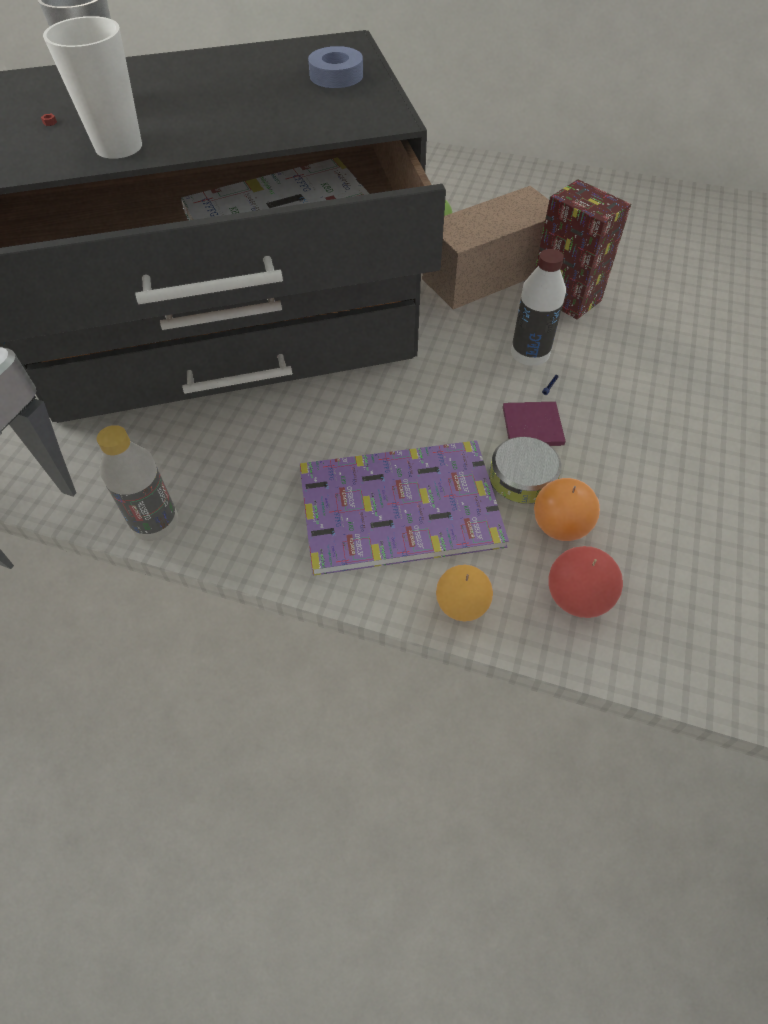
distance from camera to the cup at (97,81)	63.6 cm
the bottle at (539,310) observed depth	89.7 cm
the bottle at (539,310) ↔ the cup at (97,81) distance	55.9 cm
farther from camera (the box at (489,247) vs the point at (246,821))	the point at (246,821)
